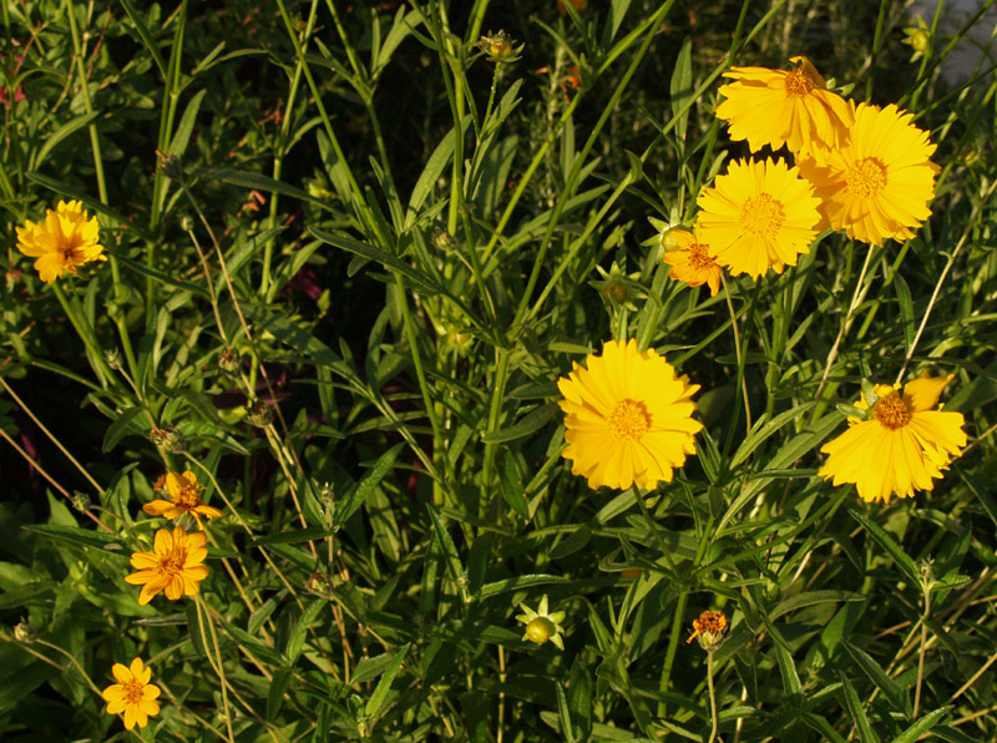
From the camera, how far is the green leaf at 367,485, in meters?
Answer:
0.556 meters
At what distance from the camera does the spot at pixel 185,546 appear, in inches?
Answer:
19.6 inches
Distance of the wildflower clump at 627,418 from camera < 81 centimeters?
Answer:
Yes
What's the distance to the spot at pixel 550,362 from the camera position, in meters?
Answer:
0.623 meters
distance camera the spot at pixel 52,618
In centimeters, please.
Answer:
63.7 centimeters
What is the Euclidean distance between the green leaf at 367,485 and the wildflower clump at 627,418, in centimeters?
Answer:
12.4 centimeters
